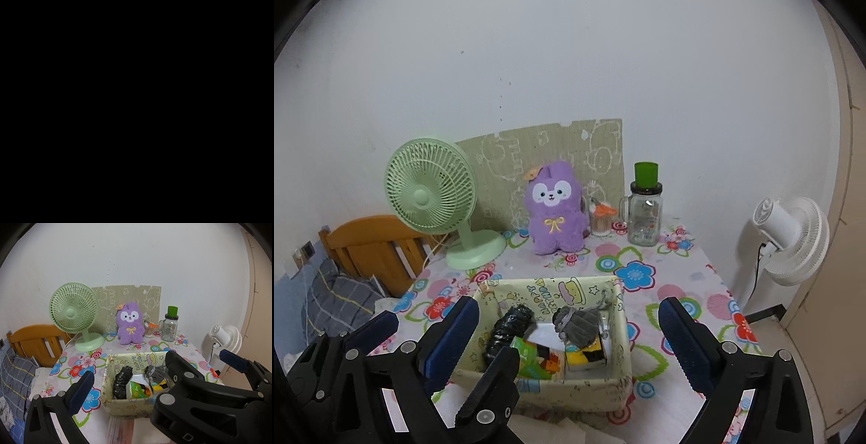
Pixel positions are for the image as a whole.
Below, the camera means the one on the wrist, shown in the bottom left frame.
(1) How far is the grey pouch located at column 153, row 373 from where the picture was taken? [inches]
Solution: 11.0
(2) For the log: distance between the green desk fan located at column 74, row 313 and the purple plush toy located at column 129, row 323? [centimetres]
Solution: 26.6
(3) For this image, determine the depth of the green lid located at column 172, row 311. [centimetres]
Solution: 47.6
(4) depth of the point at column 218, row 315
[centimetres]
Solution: 66.4
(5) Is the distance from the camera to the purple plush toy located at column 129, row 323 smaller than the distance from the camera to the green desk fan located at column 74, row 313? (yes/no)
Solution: No
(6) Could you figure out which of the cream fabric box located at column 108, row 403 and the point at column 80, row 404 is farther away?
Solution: cream fabric box located at column 108, row 403
